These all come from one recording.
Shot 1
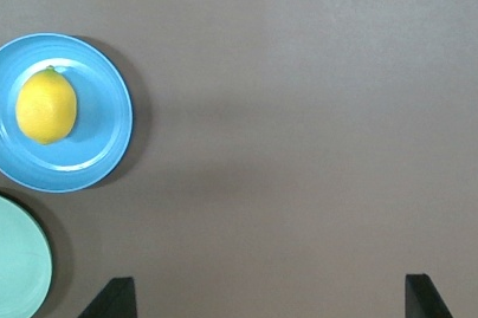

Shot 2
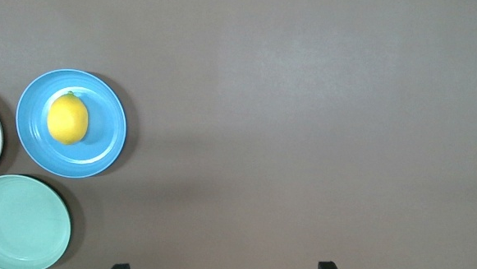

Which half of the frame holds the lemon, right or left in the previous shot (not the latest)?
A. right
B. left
B.
